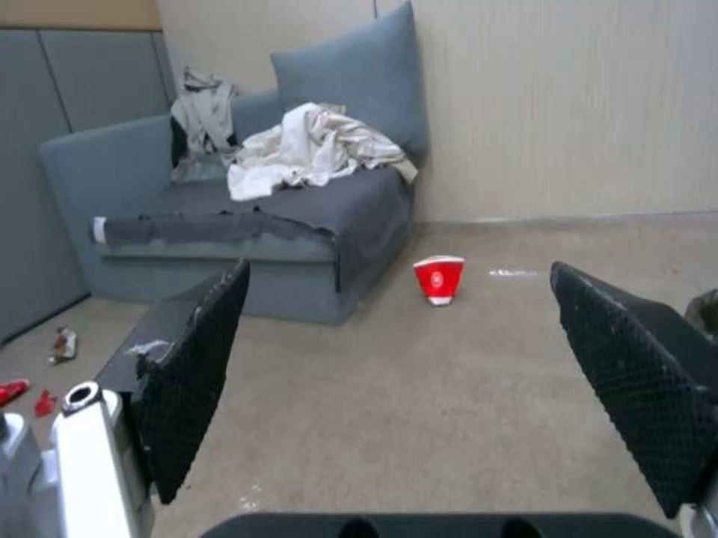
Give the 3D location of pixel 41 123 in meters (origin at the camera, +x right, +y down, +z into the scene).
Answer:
(-1.290, -0.461, 1.470)

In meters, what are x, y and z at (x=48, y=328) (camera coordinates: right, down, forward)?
(-1.243, 0.162, 1.448)

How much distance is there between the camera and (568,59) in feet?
4.391

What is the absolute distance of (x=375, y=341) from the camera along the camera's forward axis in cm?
102.3

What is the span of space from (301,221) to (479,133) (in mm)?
887

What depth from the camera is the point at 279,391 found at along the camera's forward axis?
896 mm

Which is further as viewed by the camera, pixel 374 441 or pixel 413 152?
pixel 413 152

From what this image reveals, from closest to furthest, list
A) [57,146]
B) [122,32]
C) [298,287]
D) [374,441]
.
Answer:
[374,441]
[298,287]
[57,146]
[122,32]

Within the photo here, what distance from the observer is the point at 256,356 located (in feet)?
3.428

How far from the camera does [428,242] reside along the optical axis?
1533mm

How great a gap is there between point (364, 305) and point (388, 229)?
0.754ft

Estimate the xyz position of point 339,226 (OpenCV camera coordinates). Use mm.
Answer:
(-51, -97, 1008)

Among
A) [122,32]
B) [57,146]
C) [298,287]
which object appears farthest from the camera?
[122,32]

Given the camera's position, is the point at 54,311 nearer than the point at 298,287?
No

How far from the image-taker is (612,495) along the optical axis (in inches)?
22.24

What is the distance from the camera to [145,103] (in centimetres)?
184.5

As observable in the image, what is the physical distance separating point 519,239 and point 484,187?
0.253 m

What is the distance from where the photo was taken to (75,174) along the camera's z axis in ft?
4.845

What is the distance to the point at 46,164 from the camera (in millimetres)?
1467

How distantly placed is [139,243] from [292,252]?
70.3 cm

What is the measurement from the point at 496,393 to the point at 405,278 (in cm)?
55.7

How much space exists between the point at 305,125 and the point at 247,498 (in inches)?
39.29
